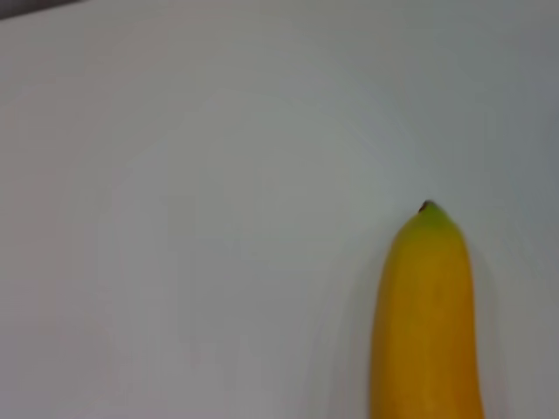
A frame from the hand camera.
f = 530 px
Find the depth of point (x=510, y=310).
22.4 cm.
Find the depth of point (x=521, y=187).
26.6 cm.
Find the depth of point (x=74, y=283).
25.3 cm.
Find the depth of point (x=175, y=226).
27.0 cm.
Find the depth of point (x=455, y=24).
36.1 cm.
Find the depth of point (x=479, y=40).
34.7 cm.
